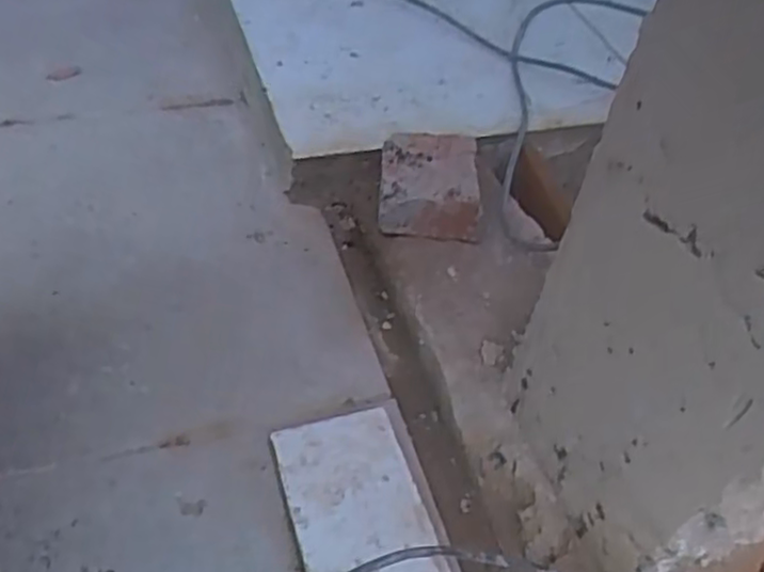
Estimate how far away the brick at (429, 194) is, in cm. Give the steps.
Endpoints: (429, 134), (429, 237)
Physical size ~ 9.0 cm
Size in pixels = 237 - 134 = 103 px
Focal length ~ 760 px
Depth = focal length * physical size / size in pixels = 760 * 9.0 / 103 = 66.4 cm
